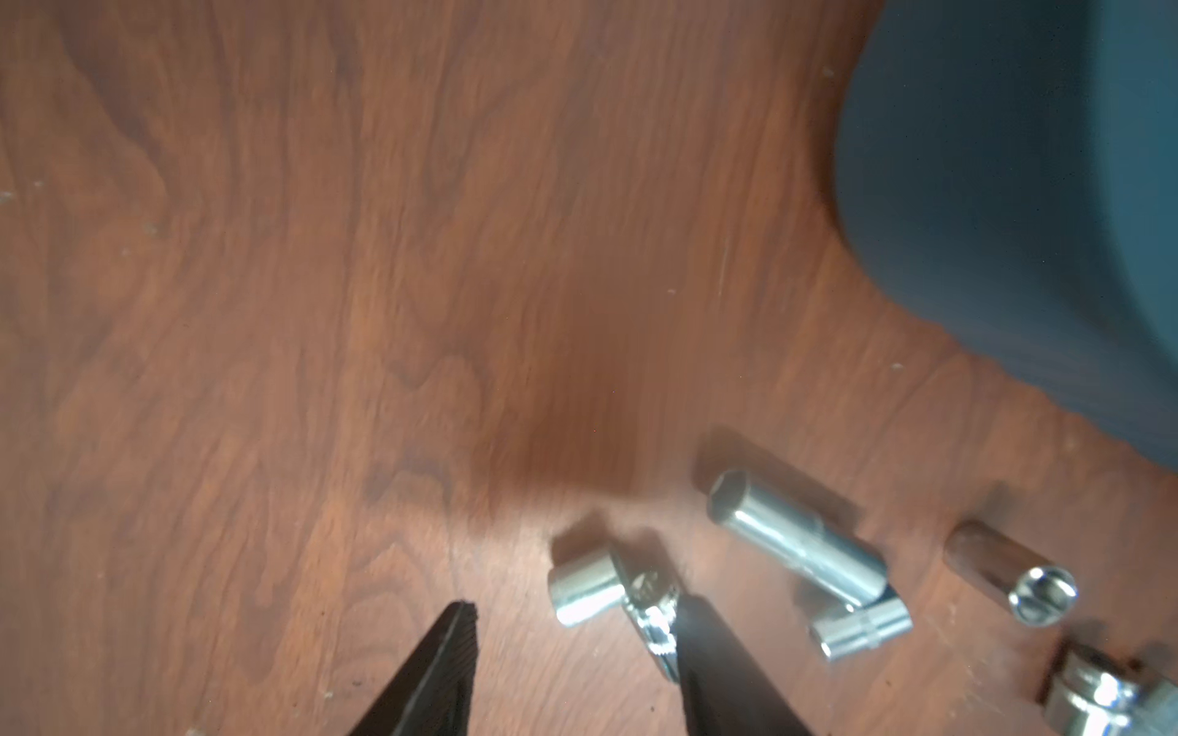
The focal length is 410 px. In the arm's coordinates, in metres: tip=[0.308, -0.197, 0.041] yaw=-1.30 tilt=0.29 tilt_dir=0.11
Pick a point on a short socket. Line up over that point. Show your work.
Short socket: pixel (584, 590)
Spot straight below the gripper: (578, 550)
Gap right in the image ≈ 0.001 m
Gap up in the image ≈ -0.008 m
Image right, in the arm's axes = (cos(yaw), sin(yaw)) = (cos(-1.30), sin(-1.30)) = (0.267, -0.964)
Image up, in the arm's axes = (-sin(yaw), cos(yaw)) = (0.964, 0.267)
Move = gap right · image right + gap up · image up = 0.001 · (0.267, -0.964) + (-0.008) · (0.964, 0.267) = (-0.007, -0.003) m
Target = tip + move = (0.308, -0.197) + (-0.007, -0.003) = (0.301, -0.200) m
Length of the move = √((-0.007)² + (-0.003)²) = 0.008 m
Lined up before moving (within 0.02 m)? 0.008 < 0.02, so yes
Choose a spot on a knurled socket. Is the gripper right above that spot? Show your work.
Knurled socket: pixel (651, 613)
Spot straight below the gripper: (578, 550)
Gap right in the image ≈ 0.019 m
Gap up in the image ≈ -0.015 m
Image right, in the arm's axes = (cos(yaw), sin(yaw)) = (cos(-1.30), sin(-1.30)) = (0.267, -0.964)
Image up, in the arm's axes = (-sin(yaw), cos(yaw)) = (0.964, 0.267)
Move = gap right · image right + gap up · image up = 0.019 · (0.267, -0.964) + (-0.015) · (0.964, 0.267) = (-0.009, -0.022) m
Target = tip + move = (0.308, -0.197) + (-0.009, -0.022) = (0.299, -0.219) m
Length of the move = √((-0.009)² + (-0.022)²) = 0.024 m
Lined up (within 0.02 m)? 0.024 ≥ 0.02, so no
